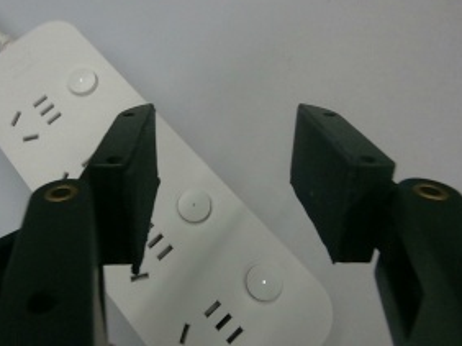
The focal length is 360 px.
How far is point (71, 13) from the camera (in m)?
0.23
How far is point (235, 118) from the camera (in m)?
0.20
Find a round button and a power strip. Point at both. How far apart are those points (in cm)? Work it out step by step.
Round button: at (195, 200), depth: about 15.1 cm
Power strip: at (223, 291), depth: about 14.0 cm
Gap across the image: about 3.6 cm
Depth gap = 15.1 - 14.0 = 1.1 cm
Distance = sqrt(gap across the image^2 + depth gap^2) = sqrt(3.6^2 + 1.1^2) = 3.8 cm
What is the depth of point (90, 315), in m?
0.05
